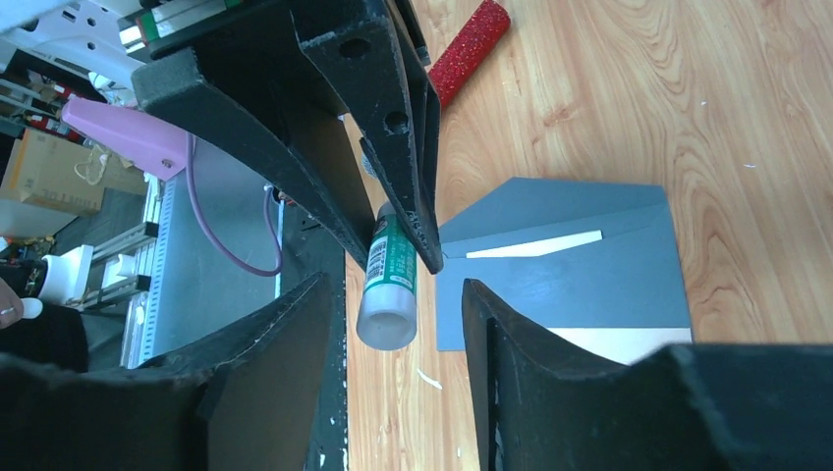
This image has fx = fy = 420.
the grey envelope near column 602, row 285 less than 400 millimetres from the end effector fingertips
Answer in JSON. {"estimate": true}
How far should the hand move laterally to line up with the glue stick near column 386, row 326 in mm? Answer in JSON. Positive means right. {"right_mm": -2}
